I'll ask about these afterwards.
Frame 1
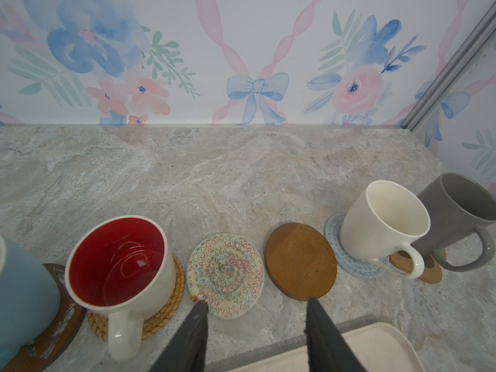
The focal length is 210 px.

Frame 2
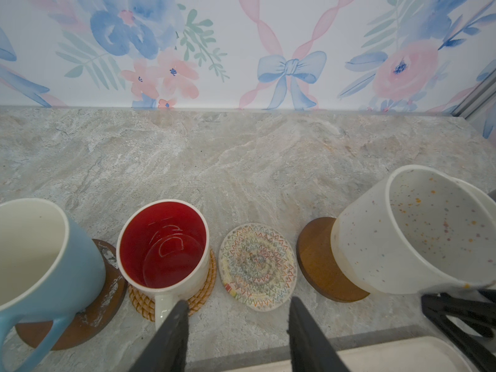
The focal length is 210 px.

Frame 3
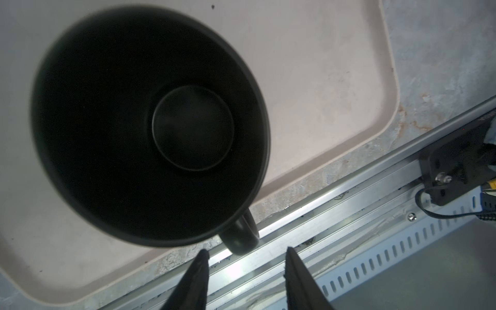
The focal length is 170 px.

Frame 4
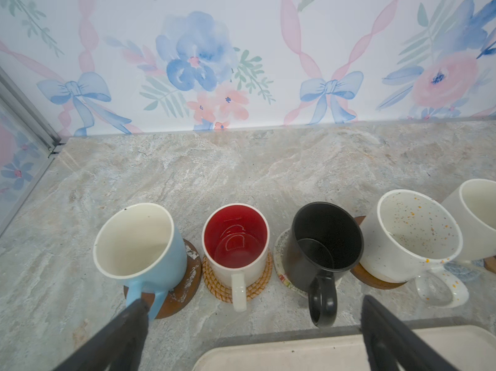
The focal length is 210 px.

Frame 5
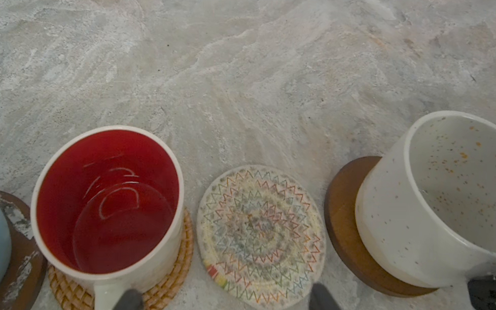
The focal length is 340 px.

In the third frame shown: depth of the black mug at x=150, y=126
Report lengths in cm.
Around 13.9cm.
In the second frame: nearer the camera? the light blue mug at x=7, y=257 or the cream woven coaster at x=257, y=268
The light blue mug, by the look of it.
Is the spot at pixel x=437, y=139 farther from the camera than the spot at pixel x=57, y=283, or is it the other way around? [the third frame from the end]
The spot at pixel x=437, y=139 sits farther back.
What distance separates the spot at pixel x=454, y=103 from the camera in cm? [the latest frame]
I'd estimate 39.4cm.
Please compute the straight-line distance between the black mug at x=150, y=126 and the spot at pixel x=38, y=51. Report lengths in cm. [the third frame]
9.5cm or so.
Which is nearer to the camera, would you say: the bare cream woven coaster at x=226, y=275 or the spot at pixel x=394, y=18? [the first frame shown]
That's the bare cream woven coaster at x=226, y=275.
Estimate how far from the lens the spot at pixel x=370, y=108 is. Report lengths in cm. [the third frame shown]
Looks like 17.3cm.
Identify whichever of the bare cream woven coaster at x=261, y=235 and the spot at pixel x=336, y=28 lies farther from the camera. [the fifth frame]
The spot at pixel x=336, y=28 is the farther one.
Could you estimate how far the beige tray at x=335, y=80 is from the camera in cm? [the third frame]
It's about 16.3cm away.
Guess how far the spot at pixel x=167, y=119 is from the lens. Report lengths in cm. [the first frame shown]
I'd say 47.9cm.
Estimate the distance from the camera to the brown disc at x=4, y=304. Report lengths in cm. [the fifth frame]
It's roughly 22.5cm from the lens.
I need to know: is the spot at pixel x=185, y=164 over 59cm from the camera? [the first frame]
No
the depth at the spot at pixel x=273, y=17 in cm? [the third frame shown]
Estimated at 14.7cm.
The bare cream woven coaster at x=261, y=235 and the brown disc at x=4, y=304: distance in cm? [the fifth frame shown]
They're about 18.3cm apart.
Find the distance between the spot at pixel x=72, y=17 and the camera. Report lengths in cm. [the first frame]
33.4cm.
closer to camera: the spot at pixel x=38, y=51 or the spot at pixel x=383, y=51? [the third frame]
The closer one is the spot at pixel x=38, y=51.
